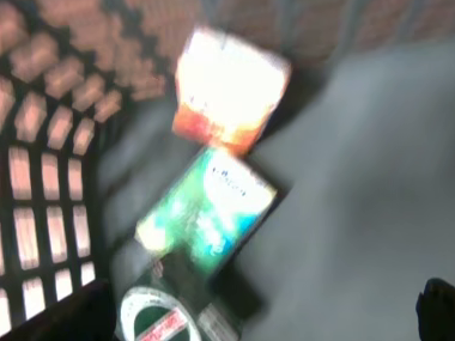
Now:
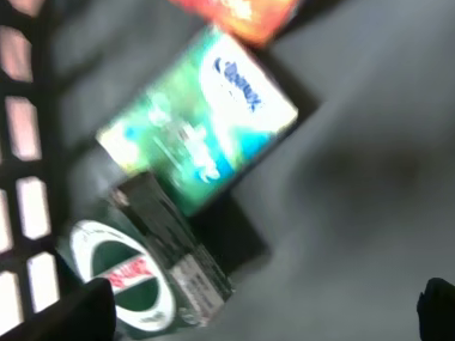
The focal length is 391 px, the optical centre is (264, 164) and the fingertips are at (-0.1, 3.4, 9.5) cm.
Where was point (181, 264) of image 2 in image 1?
[206, 311]
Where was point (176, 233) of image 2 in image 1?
[199, 290]
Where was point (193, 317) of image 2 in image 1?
out of view
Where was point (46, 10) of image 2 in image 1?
[91, 148]
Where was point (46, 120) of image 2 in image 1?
[92, 225]
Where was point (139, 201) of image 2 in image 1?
[172, 269]
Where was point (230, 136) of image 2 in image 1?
[230, 219]
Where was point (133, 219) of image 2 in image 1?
[169, 281]
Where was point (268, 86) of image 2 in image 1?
[253, 178]
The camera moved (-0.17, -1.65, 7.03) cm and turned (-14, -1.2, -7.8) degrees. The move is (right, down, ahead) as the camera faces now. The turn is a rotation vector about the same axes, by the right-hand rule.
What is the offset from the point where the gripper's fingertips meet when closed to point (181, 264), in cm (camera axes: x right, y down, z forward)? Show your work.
Same point in image 1: (206, 311)
Lens distortion: small
Corrected for the turn = (206, 311) rotated by (14, 1.2, 7.8) degrees = (205, 201)
Disparity in y = 201 − 264 = -63 px
Pixels from centre = 201 − 164 = 37 px
Depth = (focal length × move down − pixels from centre × move ahead) ÷ disparity = (391 × (-1.65) − 37 × 7.03) ÷ (-63) = (-645.15 − 260.11) ÷ (-63) = -905.26 ÷ (-63) = 14.4 cm
Right of the camera = (x − centre x) × depth ÷ focal length = (181 − 264) × 14.4 ÷ 391 = -3.1 cm
Down from the camera = (y − centre y) × depth ÷ focal length = (264 − 164) × 14.4 ÷ 391 = 3.7 cm
Offset = (right, down, depth) − fingertips = (-3.1, 3.7, 14.4) − (-0.1, 3.4, 9.5) = (-3.0, 0.3, 4.9) cm
Between the fingers? no
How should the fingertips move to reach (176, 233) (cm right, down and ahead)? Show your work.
Same point in image 1: (199, 290)
Lens distortion: small
Corrected for the turn = (199, 290) rotated by (14, 1.2, 7.8) degrees = (201, 182)
Disparity in y = 182 − 233 = -51 px
Pixels from centre = 182 − 164 = 18 px
Depth = (focal length × move down − pixels from centre × move ahead) ÷ disparity = (391 × (-1.65) − 18 × 7.03) ÷ (-51) = (-645.15 − 126.54) ÷ (-51) = -771.69 ÷ (-51) = 15.1 cm
Right of the camera = (x − centre x) × depth ÷ focal length = (176 − 264) × 15.1 ÷ 391 = -3.4 cm
Down from the camera = (y − centre y) × depth ÷ focal length = (233 − 164) × 15.1 ÷ 391 = 2.7 cm
Offset = (right, down, depth) − fingertips = (-3.4, 2.7, 15.1) − (-0.1, 3.4, 9.5) = (-3.3, -0.7, 5.6) cm
Between the fingers? no
